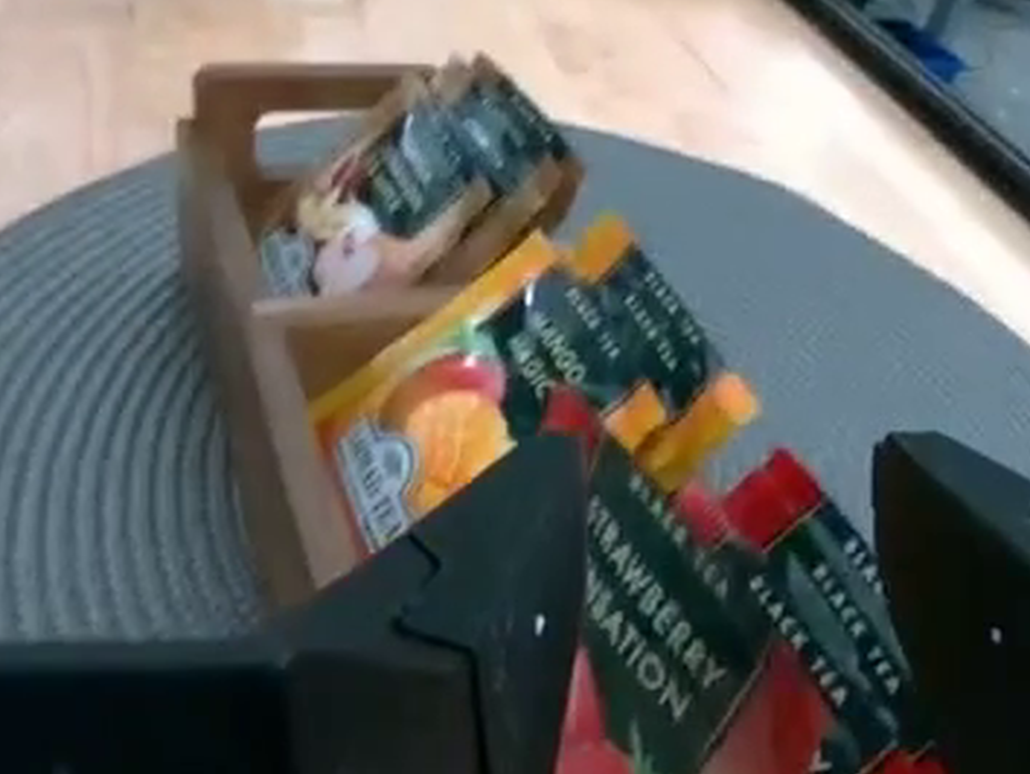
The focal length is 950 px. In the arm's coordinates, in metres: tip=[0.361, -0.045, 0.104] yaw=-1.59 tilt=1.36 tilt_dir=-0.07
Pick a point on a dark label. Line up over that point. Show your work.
Dark label: at (676, 647)
Going straight down, the gripper lands at: (636, 690)
Offset right in the image: about 0.005 m
Offset up in the image: about 0.005 m
Image right, in the arm's axes = (cos(yaw), sin(yaw)) = (cos(-1.59), sin(-1.59)) = (-0.019, -1.000)
Image up, in the arm's axes = (-sin(yaw), cos(yaw)) = (1.000, -0.019)
Move = offset right * image right + offset up * image up = 0.005 * (-0.019, -1.000) + 0.005 * (1.000, -0.019) = (0.005, -0.005) m
Target = tip + move = (0.361, -0.045) + (0.005, -0.005) = (0.366, -0.050) m
Distance to move = sqrt(0.005^2 + (-0.005)^2) = 0.007 m
Lined up before the move (within 0.02 m)? 0.007 < 0.02, so yes
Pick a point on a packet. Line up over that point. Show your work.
Packet: at (708, 400)
Going straight down, the gripper lands at: (636, 690)
Offset right in the image: about 0.013 m
Offset up in the image: about 0.062 m
Image right, in the arm's axes = (cos(yaw), sin(yaw)) = (cos(-1.59), sin(-1.59)) = (-0.019, -1.000)
Image up, in the arm's axes = (-sin(yaw), cos(yaw)) = (1.000, -0.019)
Move = offset right * image right + offset up * image up = 0.013 * (-0.019, -1.000) + 0.062 * (1.000, -0.019) = (0.062, -0.014) m
Target = tip + move = (0.361, -0.045) + (0.062, -0.014) = (0.423, -0.059) m
Distance to move = sqrt(0.062^2 + (-0.014)^2) = 0.064 m
Lined up before the move (within 0.02 m)? 0.064 >= 0.02, so no
